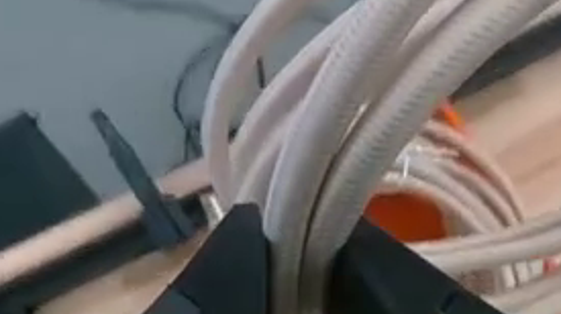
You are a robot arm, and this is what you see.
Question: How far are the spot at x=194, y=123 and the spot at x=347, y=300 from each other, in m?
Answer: It's about 1.259 meters.

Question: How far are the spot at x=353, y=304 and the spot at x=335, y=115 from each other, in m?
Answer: It's about 0.025 meters.

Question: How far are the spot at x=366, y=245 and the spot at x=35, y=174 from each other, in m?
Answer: It's about 0.761 meters.

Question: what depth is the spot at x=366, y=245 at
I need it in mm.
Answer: Roughly 90 millimeters.

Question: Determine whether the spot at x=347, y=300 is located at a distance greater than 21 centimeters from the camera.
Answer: Nope

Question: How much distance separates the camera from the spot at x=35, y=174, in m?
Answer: Estimated at 0.786 meters.

